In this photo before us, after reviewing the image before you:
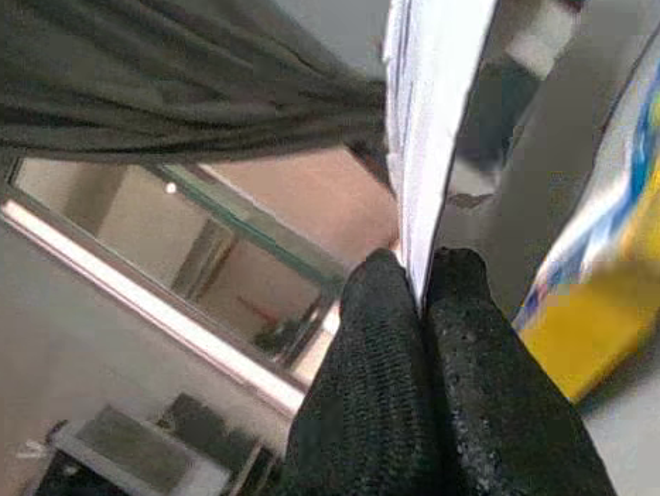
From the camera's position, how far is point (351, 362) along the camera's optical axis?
0.220ft

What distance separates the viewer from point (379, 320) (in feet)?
0.235

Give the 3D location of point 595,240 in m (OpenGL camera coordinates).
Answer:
(0.118, 0.003, -0.248)

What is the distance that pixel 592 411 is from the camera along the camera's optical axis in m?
0.223

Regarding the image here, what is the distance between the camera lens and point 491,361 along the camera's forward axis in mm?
64

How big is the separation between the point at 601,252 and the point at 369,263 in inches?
7.28

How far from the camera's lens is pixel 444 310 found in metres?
0.073

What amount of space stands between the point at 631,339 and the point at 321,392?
0.171 metres

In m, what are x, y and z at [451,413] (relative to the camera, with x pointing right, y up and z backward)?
(0.013, -0.018, -0.061)

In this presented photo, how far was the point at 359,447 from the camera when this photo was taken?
0.190 ft

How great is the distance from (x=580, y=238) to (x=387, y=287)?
0.215 meters

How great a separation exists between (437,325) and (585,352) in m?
0.157

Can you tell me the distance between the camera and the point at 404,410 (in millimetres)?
60

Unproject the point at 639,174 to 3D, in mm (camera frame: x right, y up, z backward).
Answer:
(136, 32, -242)

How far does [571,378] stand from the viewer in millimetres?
211

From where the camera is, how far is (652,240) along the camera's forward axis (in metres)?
0.207
